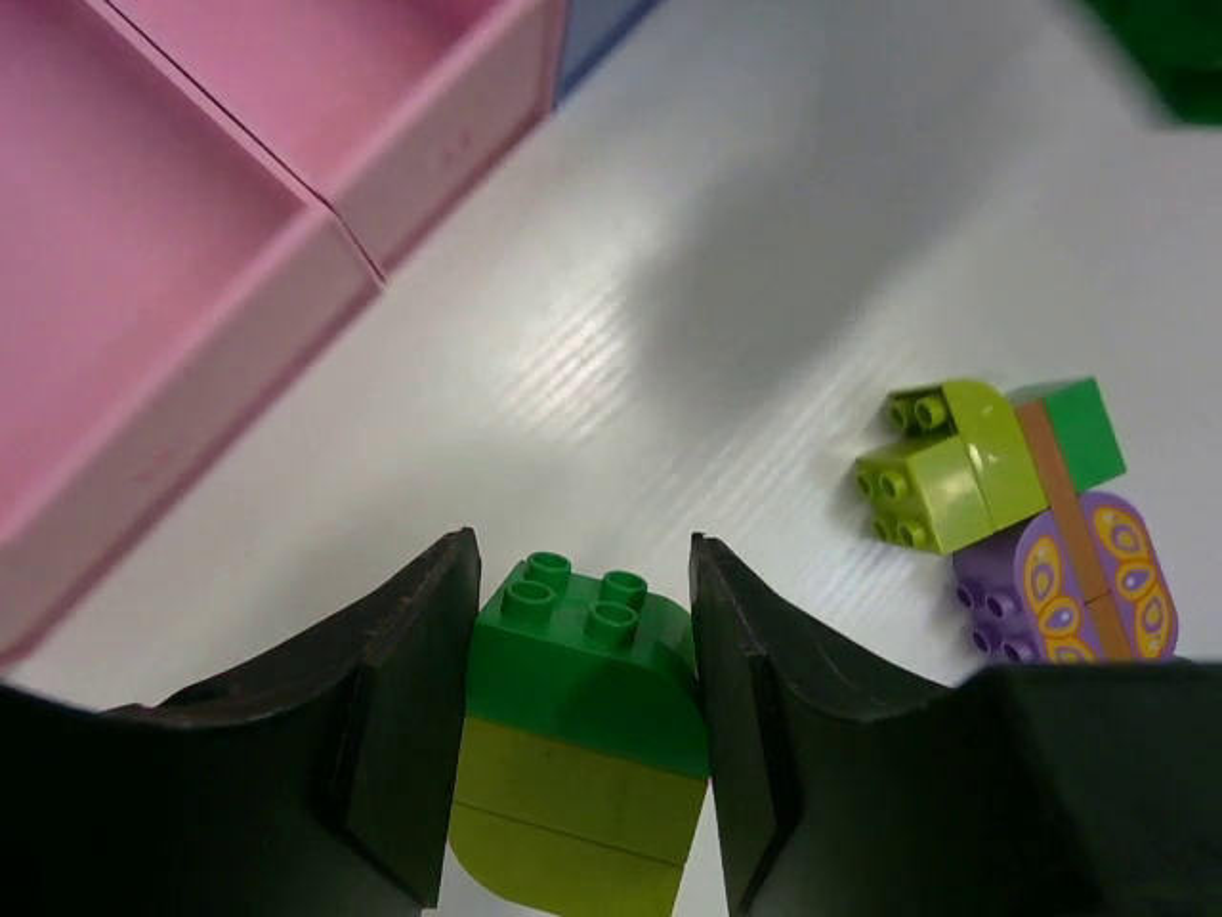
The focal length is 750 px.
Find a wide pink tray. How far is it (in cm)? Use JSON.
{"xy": [316, 90], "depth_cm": 22.0}
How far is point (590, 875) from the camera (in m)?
0.135
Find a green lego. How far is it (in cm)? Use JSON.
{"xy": [583, 660], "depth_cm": 12.5}
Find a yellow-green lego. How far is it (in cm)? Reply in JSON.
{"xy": [965, 409], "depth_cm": 22.0}
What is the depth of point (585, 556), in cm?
23.4
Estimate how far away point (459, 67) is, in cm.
15.6
